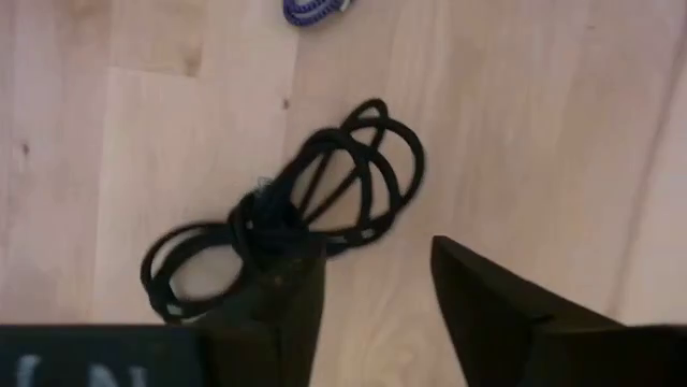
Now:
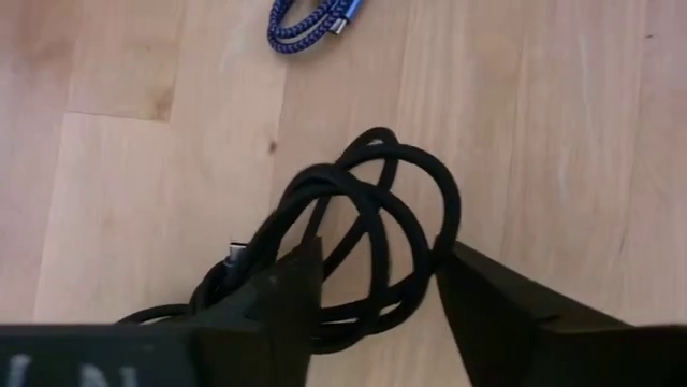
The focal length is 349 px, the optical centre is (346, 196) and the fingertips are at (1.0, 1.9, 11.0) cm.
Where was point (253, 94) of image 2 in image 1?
[270, 57]
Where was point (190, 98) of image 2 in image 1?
[216, 58]
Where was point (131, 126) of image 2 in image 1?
[166, 80]
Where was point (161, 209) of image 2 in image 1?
[195, 148]
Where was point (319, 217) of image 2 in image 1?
[325, 164]
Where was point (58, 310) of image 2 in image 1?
[115, 227]
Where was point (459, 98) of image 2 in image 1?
[437, 71]
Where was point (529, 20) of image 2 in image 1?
[499, 9]
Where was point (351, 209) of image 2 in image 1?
[350, 159]
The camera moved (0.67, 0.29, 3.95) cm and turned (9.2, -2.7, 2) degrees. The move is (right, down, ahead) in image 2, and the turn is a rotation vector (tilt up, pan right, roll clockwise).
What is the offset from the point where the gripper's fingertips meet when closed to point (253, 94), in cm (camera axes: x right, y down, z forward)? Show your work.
Match in image 1: (270, 57)
Lens distortion: small
Corrected for the turn = (270, 57) rotated by (-9.2, 2.7, -2) degrees = (287, 122)
Parallax in x = 287 - 253 = 34 px
Pixels from centre = 287 - 346 = -59 px
Depth = (focal length · move right - pixels from centre · move ahead) / parallax = (349 · 0.67 - (-59) · 3.95) / 34 = (233.83 - (-233.05)) / 34 = 466.88 / 34 = 13.7 cm
Right of the camera = (x - centre x) · depth / focal length = (253 - 346) · 13.7 / 349 = -3.7 cm
Down from the camera = (y - centre y) · depth / focal length = (94 - 196) · 13.7 / 349 = -4.0 cm
Offset = (right, down, depth) - fingertips = (-3.7, -4.0, 13.7) - (1.0, 1.9, 11.0) = (-4.7, -5.9, 2.7) cm
Between the fingers? no
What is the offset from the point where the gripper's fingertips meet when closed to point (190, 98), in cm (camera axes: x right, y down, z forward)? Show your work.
Match in image 1: (216, 58)
Lens distortion: small
Corrected for the turn = (216, 58) rotated by (-9.2, 2.7, -2) degrees = (237, 125)
Parallax in x = 237 - 190 = 47 px
Pixels from centre = 237 - 346 = -109 px
Depth = (focal length · move right - pixels from centre · move ahead) / parallax = (349 · 0.67 - (-109) · 3.95) / 47 = (233.83 - (-430.55)) / 47 = 664.38 / 47 = 14.1 cm
Right of the camera = (x - centre x) · depth / focal length = (190 - 346) · 14.1 / 349 = -6.3 cm
Down from the camera = (y - centre y) · depth / focal length = (98 - 196) · 14.1 / 349 = -4.0 cm
Offset = (right, down, depth) - fingertips = (-6.3, -4.0, 14.1) - (1.0, 1.9, 11.0) = (-7.3, -5.9, 3.1) cm
Between the fingers? no
